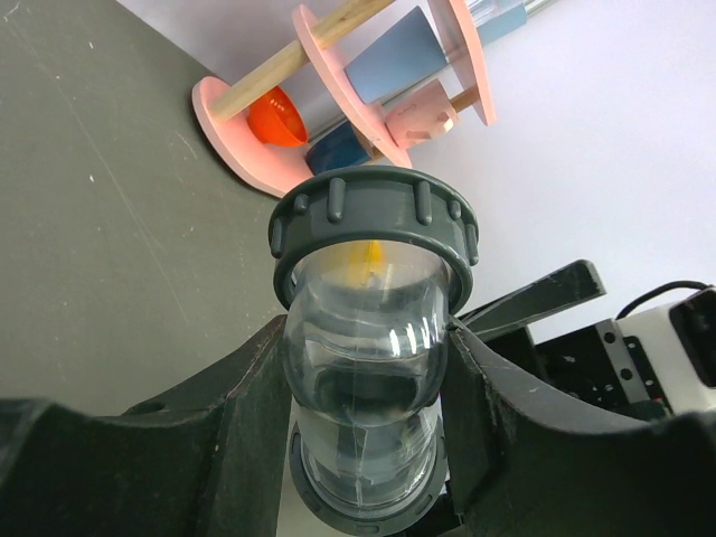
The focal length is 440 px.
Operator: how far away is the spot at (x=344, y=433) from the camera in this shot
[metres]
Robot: Maybe 0.120 metres.
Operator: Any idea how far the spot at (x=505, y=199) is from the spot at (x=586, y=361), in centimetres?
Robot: Just about 66.0 centimetres.
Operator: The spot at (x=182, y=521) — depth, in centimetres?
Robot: I'd estimate 6.0 centimetres.
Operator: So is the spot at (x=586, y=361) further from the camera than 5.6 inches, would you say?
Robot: yep
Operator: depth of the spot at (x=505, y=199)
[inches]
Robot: 33.7 inches.
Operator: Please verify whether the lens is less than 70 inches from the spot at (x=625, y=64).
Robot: yep
